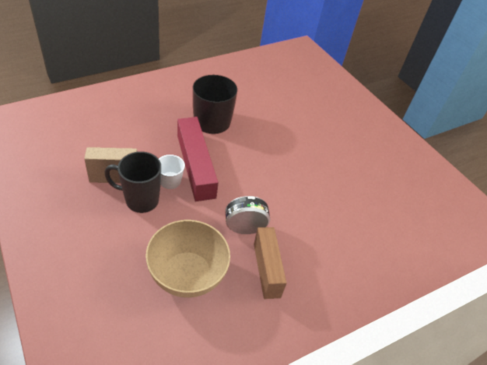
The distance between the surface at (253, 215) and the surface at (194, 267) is 5.7 in.
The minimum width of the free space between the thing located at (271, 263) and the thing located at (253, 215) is 0.7 in.
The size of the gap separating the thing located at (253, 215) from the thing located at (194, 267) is 1.8 in.
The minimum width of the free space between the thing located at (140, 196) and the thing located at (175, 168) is 0.4 in.
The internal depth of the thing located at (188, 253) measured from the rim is 2.4 in.
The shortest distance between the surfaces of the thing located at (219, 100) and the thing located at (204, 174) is 0.4 in.
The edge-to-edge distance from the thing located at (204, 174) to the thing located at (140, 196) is 2.7 in.
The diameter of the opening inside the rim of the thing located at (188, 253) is 5.5 in.
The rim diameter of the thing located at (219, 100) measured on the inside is 4.0 in.
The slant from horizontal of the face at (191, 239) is 59°.
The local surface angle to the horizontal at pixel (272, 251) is 0°.
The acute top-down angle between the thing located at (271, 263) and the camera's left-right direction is 82°.
